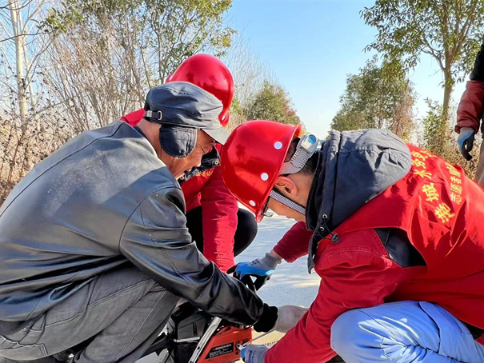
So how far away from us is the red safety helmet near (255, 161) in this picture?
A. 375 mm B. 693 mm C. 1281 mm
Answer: C. 1281 mm
